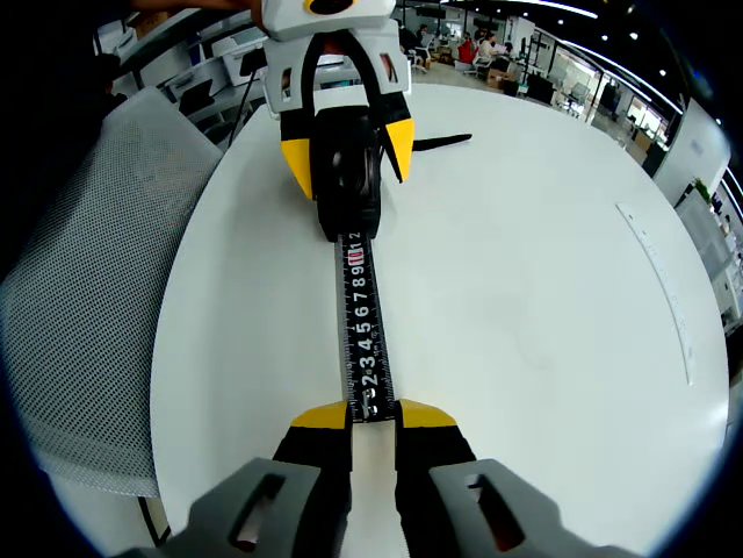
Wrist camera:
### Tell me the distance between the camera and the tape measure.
11.6 cm

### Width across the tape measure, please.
2.3 cm

